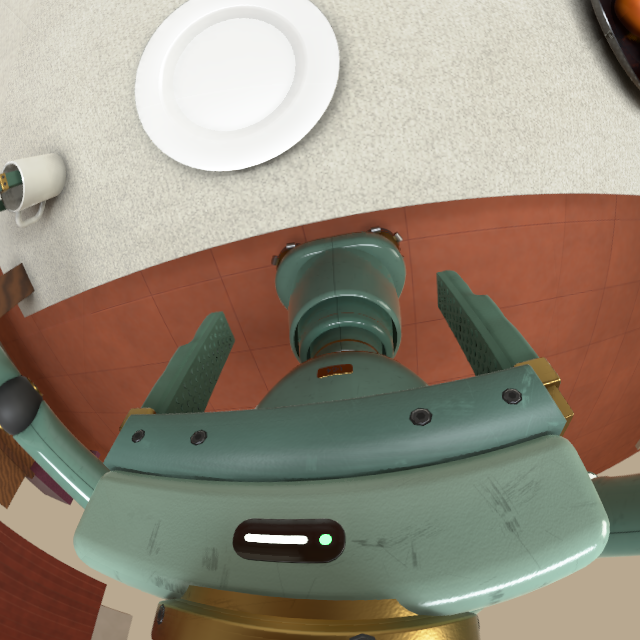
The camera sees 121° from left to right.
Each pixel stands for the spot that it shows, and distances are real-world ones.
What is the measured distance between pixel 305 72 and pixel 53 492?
9.552 feet

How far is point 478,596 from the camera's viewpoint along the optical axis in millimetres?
26

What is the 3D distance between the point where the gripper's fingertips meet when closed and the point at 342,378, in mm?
335

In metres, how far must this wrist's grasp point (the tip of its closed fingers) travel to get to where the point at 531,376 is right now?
0.107

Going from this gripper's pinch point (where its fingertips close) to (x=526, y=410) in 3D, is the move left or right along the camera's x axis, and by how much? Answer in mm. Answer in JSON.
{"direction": "right", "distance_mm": 37}

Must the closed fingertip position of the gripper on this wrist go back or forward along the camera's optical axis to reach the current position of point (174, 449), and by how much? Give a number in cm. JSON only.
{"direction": "back", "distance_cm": 9.1}

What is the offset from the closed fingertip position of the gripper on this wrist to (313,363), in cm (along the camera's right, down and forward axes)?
(-1.6, 8.3, 37.6)

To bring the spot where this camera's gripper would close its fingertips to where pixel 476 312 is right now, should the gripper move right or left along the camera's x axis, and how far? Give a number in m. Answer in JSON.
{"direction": "right", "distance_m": 0.054}

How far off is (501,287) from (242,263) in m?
1.224

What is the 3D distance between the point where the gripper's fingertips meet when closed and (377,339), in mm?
607

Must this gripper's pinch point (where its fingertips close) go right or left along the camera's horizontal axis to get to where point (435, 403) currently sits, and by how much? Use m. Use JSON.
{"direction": "right", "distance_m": 0.019}

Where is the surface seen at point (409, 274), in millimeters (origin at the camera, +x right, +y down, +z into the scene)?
(393, -200, 1276)

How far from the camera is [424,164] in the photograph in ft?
1.064

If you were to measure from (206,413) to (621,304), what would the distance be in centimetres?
232.4

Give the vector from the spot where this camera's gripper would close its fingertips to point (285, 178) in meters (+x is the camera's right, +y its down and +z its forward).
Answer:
(-0.047, -0.168, 0.191)

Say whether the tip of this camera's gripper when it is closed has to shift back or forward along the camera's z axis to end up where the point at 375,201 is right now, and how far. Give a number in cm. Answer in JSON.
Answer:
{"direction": "forward", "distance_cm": 20.2}

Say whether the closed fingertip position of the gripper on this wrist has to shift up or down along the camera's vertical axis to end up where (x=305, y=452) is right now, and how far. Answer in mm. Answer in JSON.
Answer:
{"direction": "down", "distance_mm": 32}

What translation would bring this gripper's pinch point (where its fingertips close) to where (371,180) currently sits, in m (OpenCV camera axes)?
(0.059, -0.165, 0.188)

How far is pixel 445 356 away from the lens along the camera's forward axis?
4.937 feet

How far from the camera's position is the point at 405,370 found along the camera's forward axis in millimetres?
487
